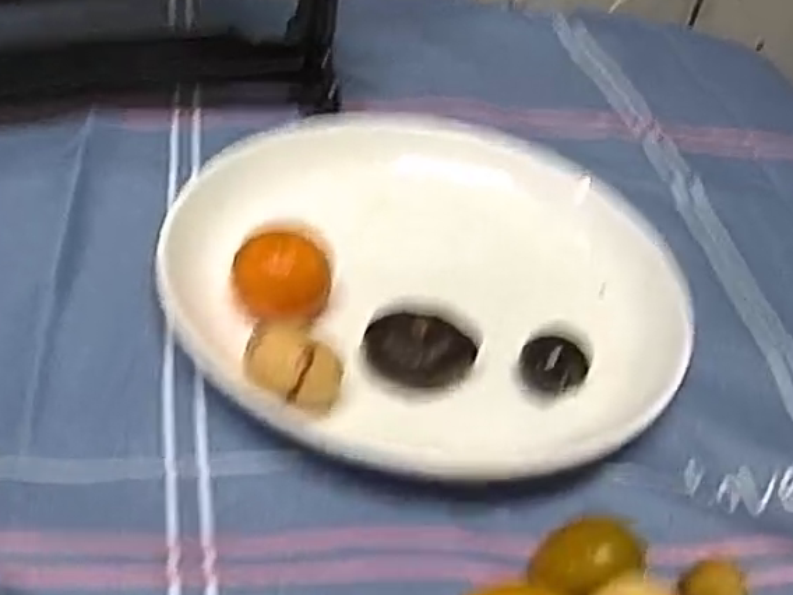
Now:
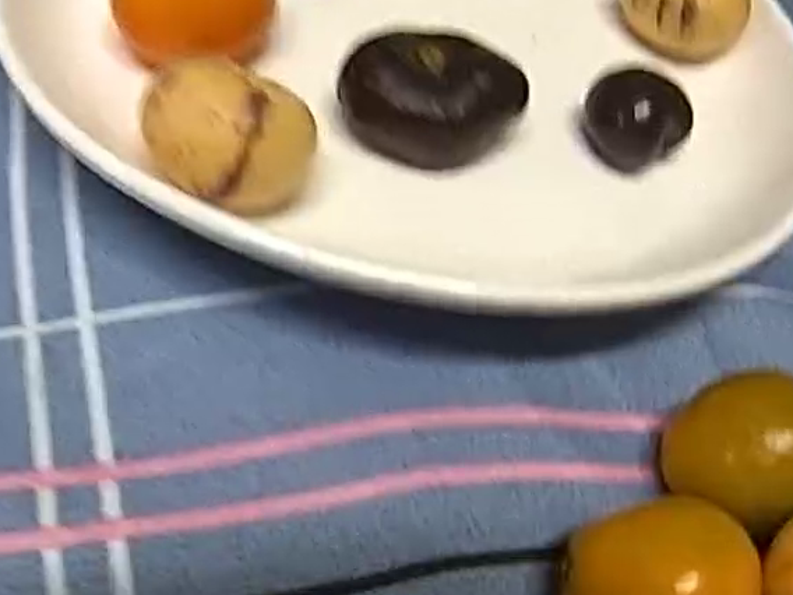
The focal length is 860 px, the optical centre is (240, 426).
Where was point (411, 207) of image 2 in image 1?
[397, 415]
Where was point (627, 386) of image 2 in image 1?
[522, 524]
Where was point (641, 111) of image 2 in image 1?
[551, 361]
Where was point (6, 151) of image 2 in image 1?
[162, 360]
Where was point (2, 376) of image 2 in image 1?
[152, 491]
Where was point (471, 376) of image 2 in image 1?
[422, 517]
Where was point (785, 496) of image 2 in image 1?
[599, 586]
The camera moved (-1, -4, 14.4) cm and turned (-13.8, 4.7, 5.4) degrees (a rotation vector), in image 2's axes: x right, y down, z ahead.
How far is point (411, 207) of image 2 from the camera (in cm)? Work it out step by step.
Match in image 1: (397, 415)
Lens distortion: too large to triangulate
Depth ≈ 21.0 cm
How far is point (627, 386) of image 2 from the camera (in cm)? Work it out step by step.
Match in image 1: (522, 524)
Lens distortion: too large to triangulate
Depth ≈ 19.6 cm
